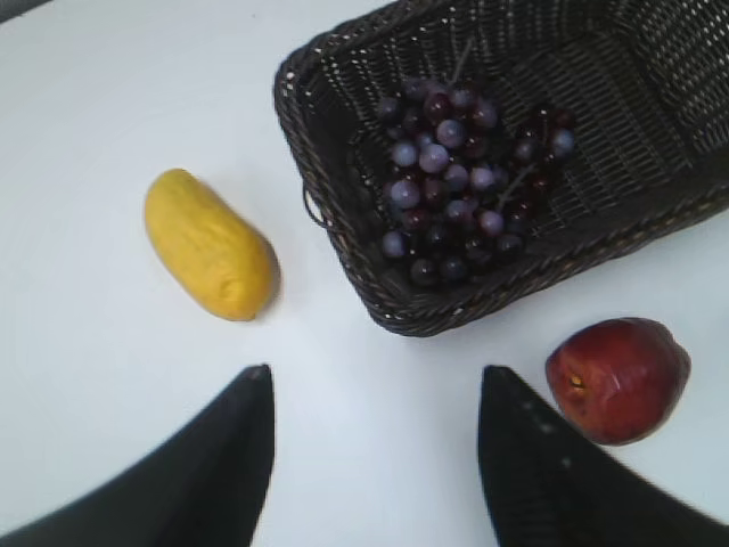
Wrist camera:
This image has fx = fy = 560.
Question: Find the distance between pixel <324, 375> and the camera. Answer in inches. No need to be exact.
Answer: 16 inches.

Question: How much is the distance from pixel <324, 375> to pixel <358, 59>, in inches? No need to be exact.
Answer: 9 inches

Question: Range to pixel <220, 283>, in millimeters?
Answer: The depth is 373 millimeters.

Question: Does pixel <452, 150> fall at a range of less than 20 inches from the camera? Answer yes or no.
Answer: yes

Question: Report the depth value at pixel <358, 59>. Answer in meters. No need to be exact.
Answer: I'd estimate 0.36 meters.

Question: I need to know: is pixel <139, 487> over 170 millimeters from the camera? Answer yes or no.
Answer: no

